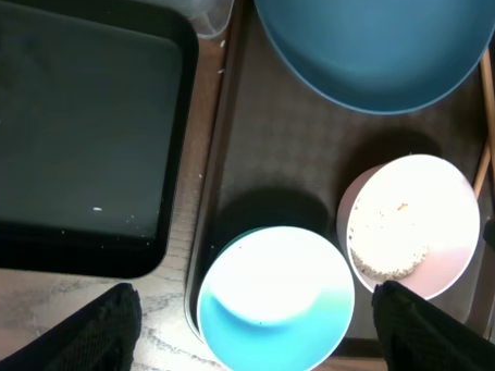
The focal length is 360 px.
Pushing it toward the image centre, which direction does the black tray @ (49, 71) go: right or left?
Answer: right
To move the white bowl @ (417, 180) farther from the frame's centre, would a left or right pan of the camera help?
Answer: left
